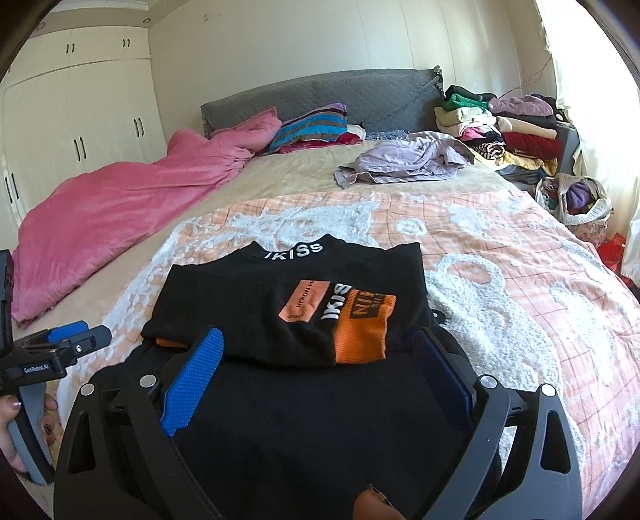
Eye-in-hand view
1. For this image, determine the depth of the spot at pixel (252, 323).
The distance between the lens and the spot at pixel (252, 323) is 10.2 inches.
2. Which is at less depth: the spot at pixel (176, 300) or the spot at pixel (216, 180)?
Between the spot at pixel (216, 180) and the spot at pixel (176, 300), the nearer to the camera turns out to be the spot at pixel (176, 300).
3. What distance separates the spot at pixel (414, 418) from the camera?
In this image, the depth of the spot at pixel (414, 418) is roughly 5.9 inches.
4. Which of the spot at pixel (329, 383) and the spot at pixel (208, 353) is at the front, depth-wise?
Weighing the spot at pixel (329, 383) against the spot at pixel (208, 353) for camera distance, the nearer is the spot at pixel (208, 353).
